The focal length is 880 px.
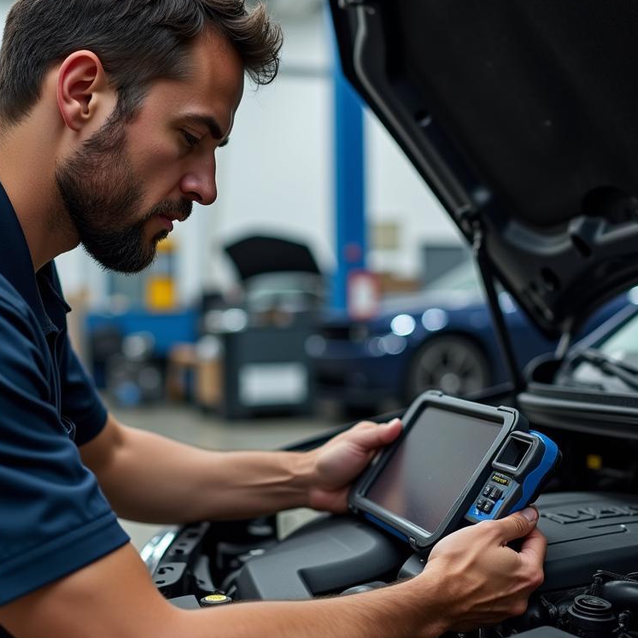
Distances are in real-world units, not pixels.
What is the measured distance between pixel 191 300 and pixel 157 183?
1088 centimetres

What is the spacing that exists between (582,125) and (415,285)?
8.98 m

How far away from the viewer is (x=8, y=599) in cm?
80

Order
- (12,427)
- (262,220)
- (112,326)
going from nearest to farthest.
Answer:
1. (12,427)
2. (112,326)
3. (262,220)

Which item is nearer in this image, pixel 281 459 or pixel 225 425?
pixel 281 459

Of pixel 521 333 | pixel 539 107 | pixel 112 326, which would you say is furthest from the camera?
pixel 112 326

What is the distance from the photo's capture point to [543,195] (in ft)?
5.70

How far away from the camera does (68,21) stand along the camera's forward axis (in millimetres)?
1151

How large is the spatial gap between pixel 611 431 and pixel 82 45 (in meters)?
1.02

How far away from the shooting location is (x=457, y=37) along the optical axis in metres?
1.60

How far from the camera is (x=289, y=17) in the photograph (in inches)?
502

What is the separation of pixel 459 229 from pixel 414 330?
403 cm

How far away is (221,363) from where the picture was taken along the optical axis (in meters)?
7.10

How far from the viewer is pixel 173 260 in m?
11.7

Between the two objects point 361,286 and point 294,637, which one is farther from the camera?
point 361,286

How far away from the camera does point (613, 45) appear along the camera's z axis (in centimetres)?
136

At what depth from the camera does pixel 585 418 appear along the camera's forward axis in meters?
1.52

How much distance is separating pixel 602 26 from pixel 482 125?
14.6 inches

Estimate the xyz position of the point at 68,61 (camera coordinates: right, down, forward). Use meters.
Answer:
(-0.32, -0.33, 1.10)

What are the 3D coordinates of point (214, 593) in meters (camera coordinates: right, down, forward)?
(-0.15, 0.40, 1.26)

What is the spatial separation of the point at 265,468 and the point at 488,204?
0.71 metres

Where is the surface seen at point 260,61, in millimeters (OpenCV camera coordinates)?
(-87, -378, 1295)

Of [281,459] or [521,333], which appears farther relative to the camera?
[521,333]
